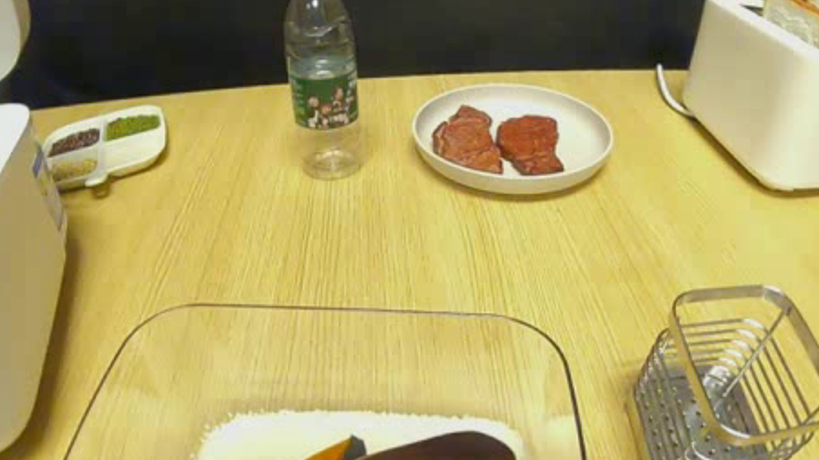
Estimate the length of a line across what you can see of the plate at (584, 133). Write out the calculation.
Actual span ~ 20.2 cm
Opposite edges: (414, 139), (611, 139)
Apparent span = 611 - 414 = 197 px
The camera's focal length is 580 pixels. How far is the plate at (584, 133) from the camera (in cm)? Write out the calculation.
Distance from the camera = focal length * actual span / apparent span = 580 * 20.2 / 197 = 59.5 cm
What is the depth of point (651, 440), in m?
0.261
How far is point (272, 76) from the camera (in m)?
0.821
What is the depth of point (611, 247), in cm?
43.5
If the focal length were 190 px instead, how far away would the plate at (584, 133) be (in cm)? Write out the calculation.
Distance from the camera = focal length * actual span / apparent span = 190 * 20.2 / 197 = 19.5 cm
